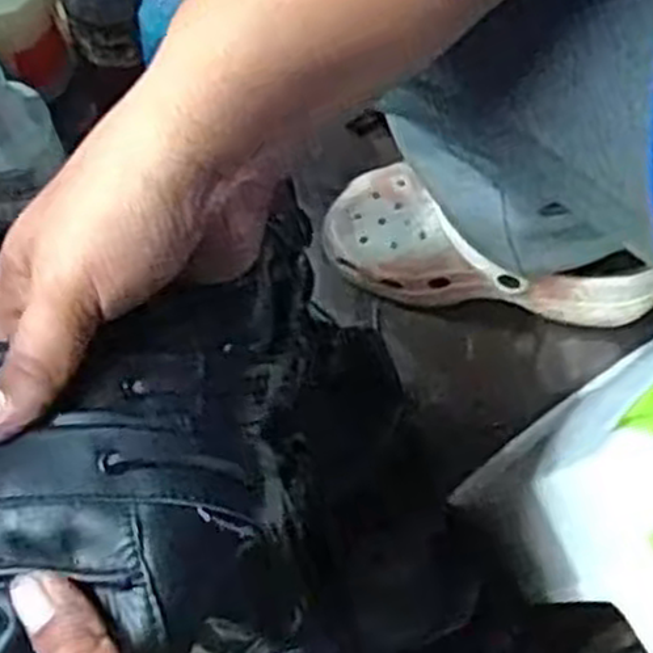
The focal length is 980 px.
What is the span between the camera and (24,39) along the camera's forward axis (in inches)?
26.58

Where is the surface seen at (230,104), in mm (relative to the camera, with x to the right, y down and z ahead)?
(-28, -63, 282)

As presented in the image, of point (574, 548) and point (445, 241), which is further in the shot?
point (445, 241)

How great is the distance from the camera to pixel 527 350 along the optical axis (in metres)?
0.745

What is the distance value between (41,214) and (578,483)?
1.018 feet

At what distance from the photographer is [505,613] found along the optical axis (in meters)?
0.545

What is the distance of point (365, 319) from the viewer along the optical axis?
0.752 metres

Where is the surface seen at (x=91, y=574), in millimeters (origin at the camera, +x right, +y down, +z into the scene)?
(-69, 73, 280)

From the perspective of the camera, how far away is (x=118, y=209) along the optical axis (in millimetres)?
283

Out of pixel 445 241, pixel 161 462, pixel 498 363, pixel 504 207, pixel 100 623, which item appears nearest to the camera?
pixel 100 623

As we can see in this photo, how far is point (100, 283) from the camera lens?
0.941 feet

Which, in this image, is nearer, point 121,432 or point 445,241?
point 121,432

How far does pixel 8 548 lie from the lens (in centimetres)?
28.3

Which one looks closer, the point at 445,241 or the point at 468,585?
the point at 468,585

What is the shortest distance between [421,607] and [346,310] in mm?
269

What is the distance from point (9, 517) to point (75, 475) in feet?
0.076

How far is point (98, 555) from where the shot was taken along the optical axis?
28.2 centimetres

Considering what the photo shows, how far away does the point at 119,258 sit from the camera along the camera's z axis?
11.26 inches

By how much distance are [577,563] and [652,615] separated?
54 mm

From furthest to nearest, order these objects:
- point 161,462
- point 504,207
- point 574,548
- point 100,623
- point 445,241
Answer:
point 445,241, point 504,207, point 574,548, point 161,462, point 100,623

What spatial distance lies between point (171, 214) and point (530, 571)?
379 mm

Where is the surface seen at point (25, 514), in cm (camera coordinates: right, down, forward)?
(-9.0, 5.6, 28.4)

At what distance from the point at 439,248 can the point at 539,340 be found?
12.2 centimetres
